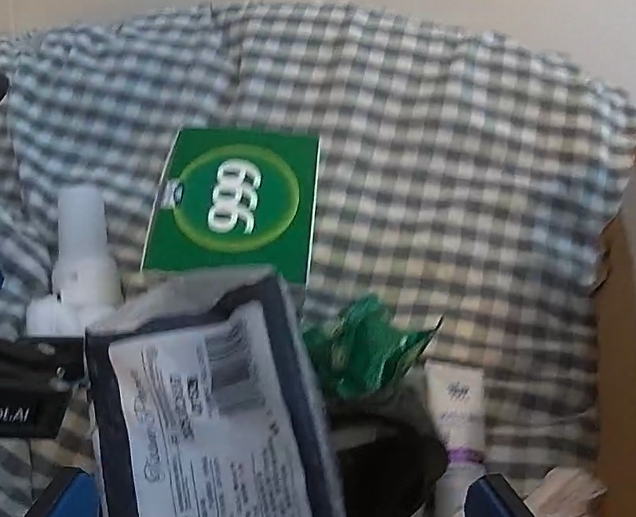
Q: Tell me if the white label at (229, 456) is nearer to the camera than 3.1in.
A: no
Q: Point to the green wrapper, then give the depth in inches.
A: (363, 346), 9in
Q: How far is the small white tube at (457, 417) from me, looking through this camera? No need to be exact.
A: 8in
